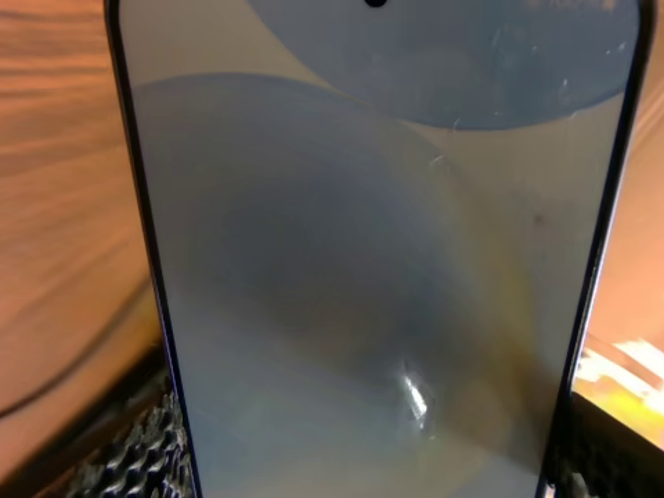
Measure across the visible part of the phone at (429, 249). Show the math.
True size ≈ 7.4 cm
Opposite edges: (148, 249), (603, 249)
Size in pixels = 603 − 148 = 455 px
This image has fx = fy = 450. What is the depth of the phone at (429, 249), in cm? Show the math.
Depth = focal length × true size ÷ size in pixels = 450 × 7.4 ÷ 455 = 7.3 cm
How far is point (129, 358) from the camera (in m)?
0.43
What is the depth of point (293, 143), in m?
0.07
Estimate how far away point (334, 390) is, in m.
0.08
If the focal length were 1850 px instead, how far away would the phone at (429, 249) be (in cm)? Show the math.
Depth = focal length × true size ÷ size in pixels = 1850 × 7.4 ÷ 455 = 30.1 cm
